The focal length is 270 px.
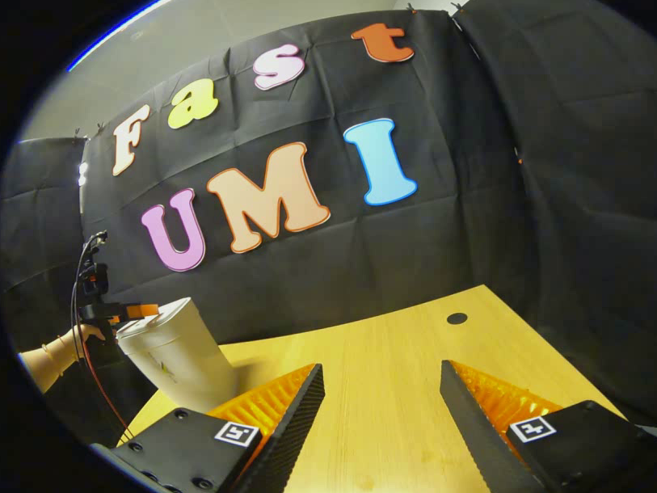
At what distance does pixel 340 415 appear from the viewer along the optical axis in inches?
16.03

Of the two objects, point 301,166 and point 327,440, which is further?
point 301,166

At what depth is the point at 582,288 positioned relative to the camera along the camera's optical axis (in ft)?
1.862

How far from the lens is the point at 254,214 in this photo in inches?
34.06

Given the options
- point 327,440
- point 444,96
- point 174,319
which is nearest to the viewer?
point 327,440

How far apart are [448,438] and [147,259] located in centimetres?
117.9

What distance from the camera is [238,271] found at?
0.897 metres

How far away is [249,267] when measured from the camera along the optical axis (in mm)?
890

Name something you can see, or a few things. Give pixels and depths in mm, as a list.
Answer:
- garbage bin (176, 354): 483 mm

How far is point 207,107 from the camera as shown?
32.90 inches

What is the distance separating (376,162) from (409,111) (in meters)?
0.247

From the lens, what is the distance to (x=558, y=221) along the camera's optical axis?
0.634 m

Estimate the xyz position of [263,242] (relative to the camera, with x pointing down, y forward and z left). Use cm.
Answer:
(-1.8, 87.4, 21.9)

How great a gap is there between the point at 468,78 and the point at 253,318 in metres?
1.285

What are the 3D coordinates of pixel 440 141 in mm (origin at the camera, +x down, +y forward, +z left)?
(-407, 762, -349)

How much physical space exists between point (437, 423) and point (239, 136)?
3.469 feet

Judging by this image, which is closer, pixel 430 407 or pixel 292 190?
pixel 430 407

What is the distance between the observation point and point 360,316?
2.839 feet
